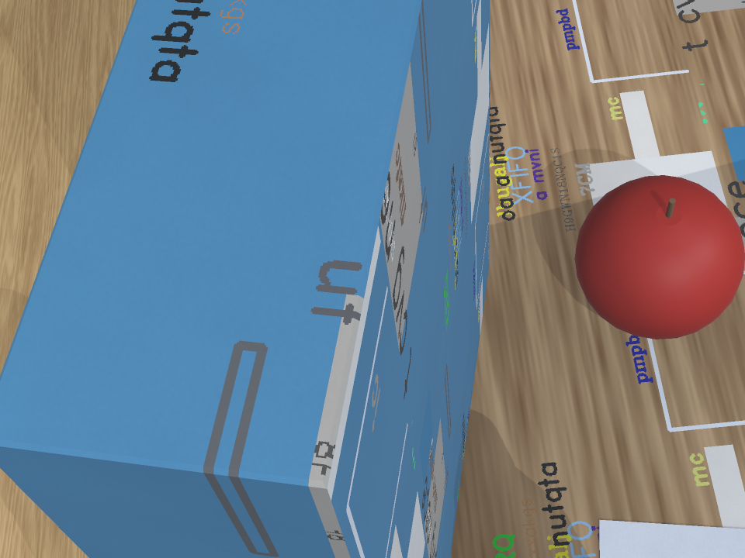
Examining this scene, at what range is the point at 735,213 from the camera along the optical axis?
52.7 centimetres

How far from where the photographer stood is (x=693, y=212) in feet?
1.493

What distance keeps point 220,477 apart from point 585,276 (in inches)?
12.72

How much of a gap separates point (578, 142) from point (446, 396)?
23.3 centimetres

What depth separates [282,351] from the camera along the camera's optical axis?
0.588 feet

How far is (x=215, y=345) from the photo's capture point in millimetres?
181

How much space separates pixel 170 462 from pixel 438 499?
20.8 cm

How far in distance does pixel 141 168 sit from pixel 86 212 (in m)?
0.012

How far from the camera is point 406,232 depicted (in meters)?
0.227

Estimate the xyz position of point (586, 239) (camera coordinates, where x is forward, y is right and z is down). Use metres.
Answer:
(0.472, 0.088, -0.016)

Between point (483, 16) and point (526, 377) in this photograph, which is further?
point (526, 377)

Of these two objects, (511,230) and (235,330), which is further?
(511,230)

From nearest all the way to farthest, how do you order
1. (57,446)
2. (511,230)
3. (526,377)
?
1. (57,446)
2. (526,377)
3. (511,230)

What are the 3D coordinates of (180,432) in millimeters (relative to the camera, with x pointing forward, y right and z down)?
(174, -29, 23)

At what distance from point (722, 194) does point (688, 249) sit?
0.097 m

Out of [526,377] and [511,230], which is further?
[511,230]

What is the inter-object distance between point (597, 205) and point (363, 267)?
30.8 cm

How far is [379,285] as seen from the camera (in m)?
0.199

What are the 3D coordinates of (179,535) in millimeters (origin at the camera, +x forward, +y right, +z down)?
(202, -34, 46)

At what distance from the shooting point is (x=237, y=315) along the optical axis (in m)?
0.183

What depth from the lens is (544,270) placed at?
520 mm

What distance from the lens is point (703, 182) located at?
537mm

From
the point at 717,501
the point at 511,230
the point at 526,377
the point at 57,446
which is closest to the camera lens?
the point at 57,446
